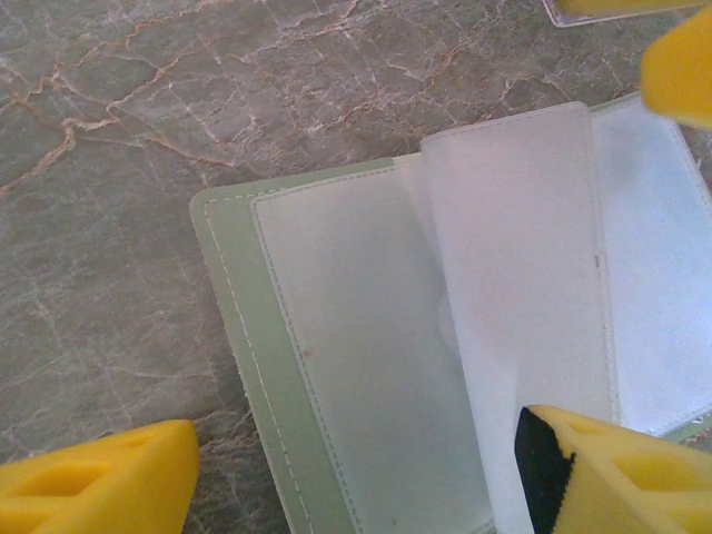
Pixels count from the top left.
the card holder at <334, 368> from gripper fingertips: 0.021 meters
